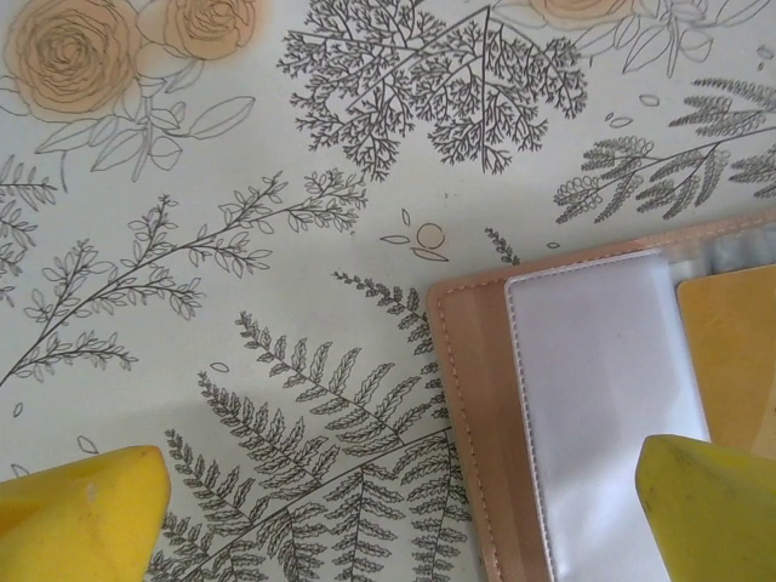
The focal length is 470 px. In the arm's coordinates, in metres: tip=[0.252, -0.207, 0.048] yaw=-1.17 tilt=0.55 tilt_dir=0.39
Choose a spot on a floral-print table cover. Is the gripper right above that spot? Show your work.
Floral-print table cover: pixel (244, 182)
Spot straight below the gripper: (400, 430)
Gap right in the picture ~ -0.042 m
Gap up in the picture ~ 0.070 m
Picture right, in the arm's axes = (cos(yaw), sin(yaw)) = (cos(-1.17), sin(-1.17)) = (0.390, -0.921)
Picture up, in the arm's axes = (-sin(yaw), cos(yaw)) = (0.921, 0.390)
Move = gap right * picture right + gap up * picture up = -0.042 * (0.390, -0.921) + 0.070 * (0.921, 0.390) = (0.048, 0.066) m
Target = tip + move = (0.252, -0.207) + (0.048, 0.066) = (0.300, -0.141) m
Distance to move = sqrt(0.048**2 + 0.066**2) = 0.082 m
Lined up (within 0.02 m)? 0.082 >= 0.02, so no
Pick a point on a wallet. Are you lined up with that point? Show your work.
Wallet: pixel (566, 366)
Spot straight below the gripper: (400, 430)
Gap right in the picture ~ 0.044 m
Gap up in the picture ~ 0.017 m
Picture right, in the arm's axes = (cos(yaw), sin(yaw)) = (cos(-1.17), sin(-1.17)) = (0.390, -0.921)
Picture up, in the arm's axes = (-sin(yaw), cos(yaw)) = (0.921, 0.390)
Move = gap right * picture right + gap up * picture up = 0.044 * (0.390, -0.921) + 0.017 * (0.921, 0.390) = (0.033, -0.034) m
Target = tip + move = (0.252, -0.207) + (0.033, -0.034) = (0.285, -0.241) m
Distance to move = sqrt(0.033**2 + (-0.034)**2) = 0.047 m
Lined up (within 0.02 m)? 0.047 >= 0.02, so no
